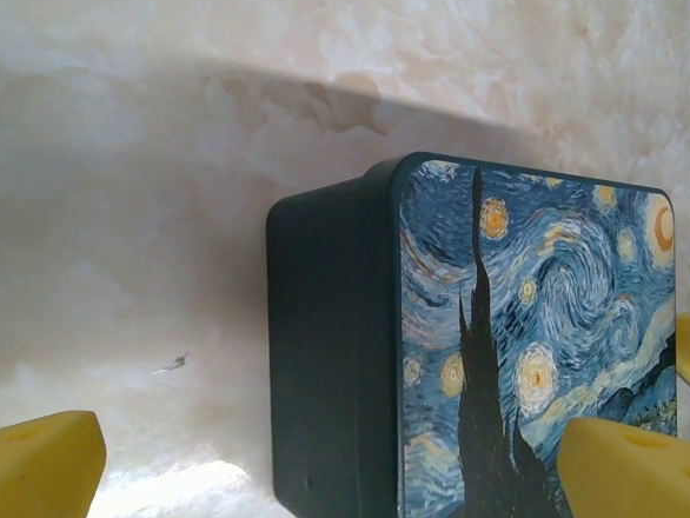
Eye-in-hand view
Prompt: What is the depth value of the point at (444,79)? I need it in cm.
Response: 23.9

Prompt: Which of these is closer to the viewer: the point at (146,203) or the point at (523,105)?
Response: point at (146,203)

Prompt: Please determine whether the point at (682,510) is closer to the camera than the point at (327,430). Answer yes or no.
Response: Yes.

Prompt: Which is further off, the point at (449,207) or the point at (425,128)?
Response: point at (425,128)

